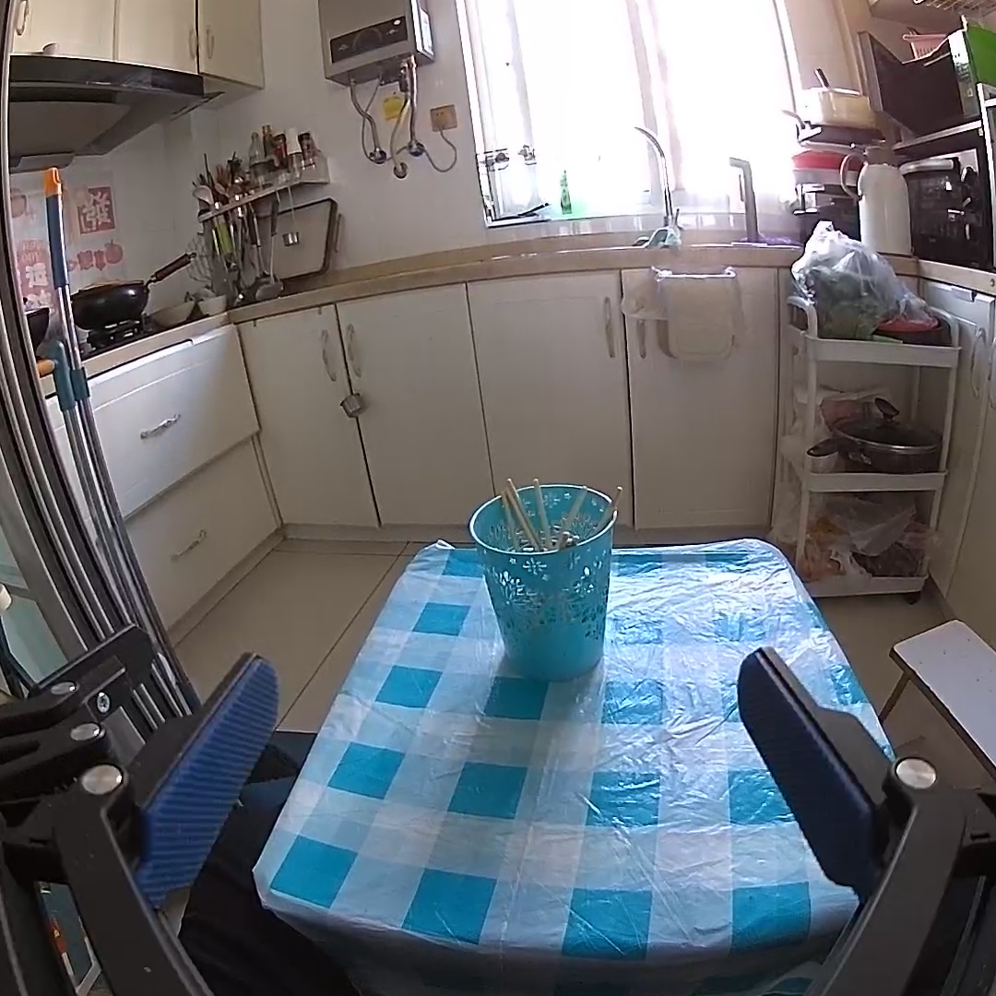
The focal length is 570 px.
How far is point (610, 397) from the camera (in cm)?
136.0
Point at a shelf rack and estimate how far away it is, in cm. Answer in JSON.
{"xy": [803, 347], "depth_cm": 101.1}
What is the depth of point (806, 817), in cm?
8.1
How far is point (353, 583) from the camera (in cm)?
155.8
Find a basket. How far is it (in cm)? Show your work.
Location: (547, 600)
Endpoints: (489, 592), (608, 581)
Size in pixels = √((608 − 489)² + (592 − 581)²) = 120 px
True size ≈ 10.9 cm
Distance = focal length × true size / size in pixels = 570 × 10.9 / 120 = 51.8 cm
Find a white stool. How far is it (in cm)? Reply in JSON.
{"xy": [947, 675], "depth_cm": 61.5}
